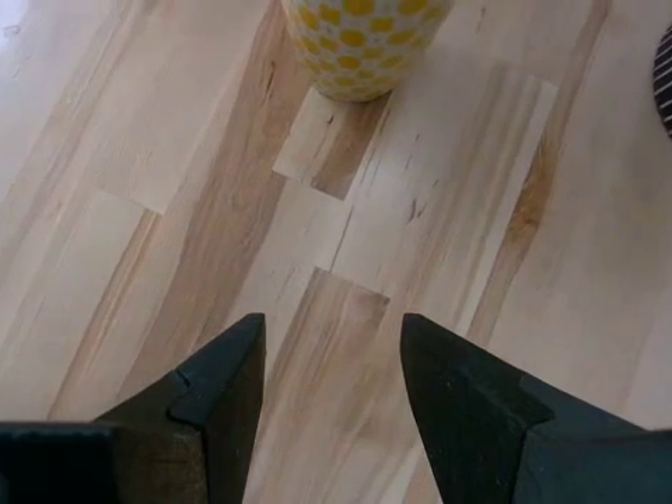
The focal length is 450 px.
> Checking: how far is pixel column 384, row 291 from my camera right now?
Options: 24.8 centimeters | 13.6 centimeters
24.8 centimeters
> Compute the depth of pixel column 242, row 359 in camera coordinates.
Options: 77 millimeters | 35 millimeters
77 millimeters
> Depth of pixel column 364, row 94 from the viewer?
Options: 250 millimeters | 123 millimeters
250 millimeters
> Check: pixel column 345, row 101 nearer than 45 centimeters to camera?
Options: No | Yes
Yes
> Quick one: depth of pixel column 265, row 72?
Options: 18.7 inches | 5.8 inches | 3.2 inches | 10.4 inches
10.4 inches
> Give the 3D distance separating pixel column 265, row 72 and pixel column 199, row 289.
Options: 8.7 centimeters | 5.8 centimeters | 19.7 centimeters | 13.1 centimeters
13.1 centimeters
